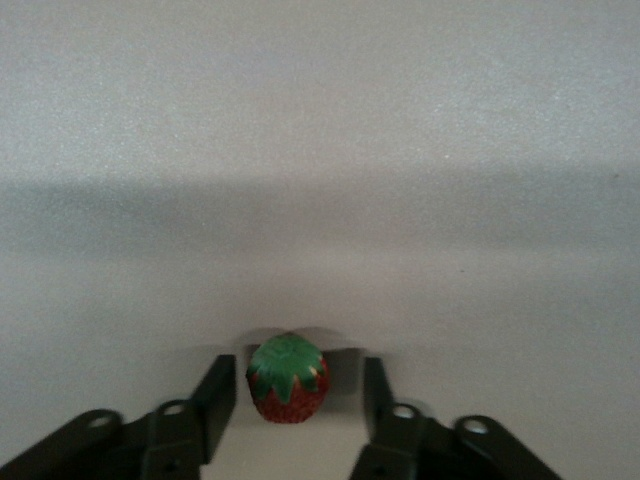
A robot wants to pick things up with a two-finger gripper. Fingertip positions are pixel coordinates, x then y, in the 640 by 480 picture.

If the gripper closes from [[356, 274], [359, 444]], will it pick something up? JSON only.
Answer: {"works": false, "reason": "misses"}

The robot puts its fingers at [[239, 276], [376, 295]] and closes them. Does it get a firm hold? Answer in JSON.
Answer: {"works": false, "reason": "misses"}

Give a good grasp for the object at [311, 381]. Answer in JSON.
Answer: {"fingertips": [[225, 352], [355, 379]]}

